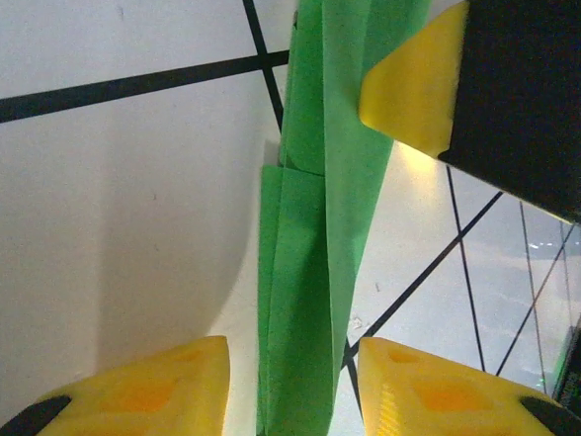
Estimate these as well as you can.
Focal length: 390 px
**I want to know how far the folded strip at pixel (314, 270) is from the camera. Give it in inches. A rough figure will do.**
The folded strip at pixel (314, 270) sits about 5 inches away.

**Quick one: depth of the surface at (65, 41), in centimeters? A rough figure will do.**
Maybe 7 centimeters.

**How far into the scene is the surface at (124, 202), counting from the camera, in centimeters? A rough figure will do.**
Roughly 8 centimeters from the viewpoint.

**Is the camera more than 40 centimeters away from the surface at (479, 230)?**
no

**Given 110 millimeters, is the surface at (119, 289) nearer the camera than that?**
yes

